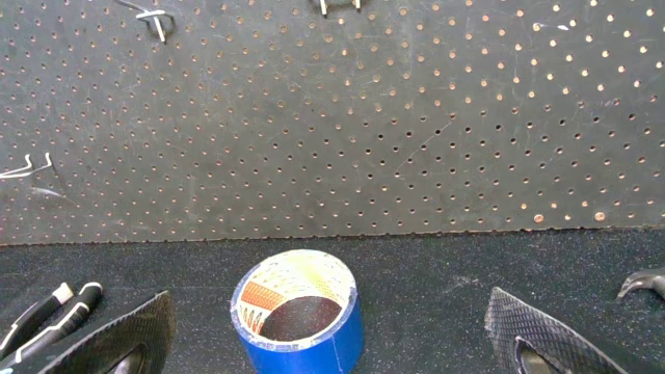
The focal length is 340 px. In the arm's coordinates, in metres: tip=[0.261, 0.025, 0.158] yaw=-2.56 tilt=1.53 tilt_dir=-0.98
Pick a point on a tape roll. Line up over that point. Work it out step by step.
Tape roll: at (299, 311)
Going straight down, the gripper lands: below the image
Gap right in the image ~ -0.052 m
Gap up in the image ~ 0.125 m
Image right, in the arm's axes = (cos(yaw), sin(yaw)) = (cos(-2.56), sin(-2.56)) = (-0.836, -0.549)
Image up, in the arm's axes = (-sin(yaw), cos(yaw)) = (0.549, -0.836)
Move = gap right * image right + gap up * image up = -0.052 * (-0.836, -0.549) + 0.125 * (0.549, -0.836) = (0.112, -0.076) m
Target = tip + move = (0.261, 0.025) + (0.112, -0.076) = (0.373, -0.051) m
Length of the move = sqrt(0.112**2 + (-0.076)**2) = 0.135 m
Lined up before moving (within 0.02 m)? 0.135 >= 0.02, so no
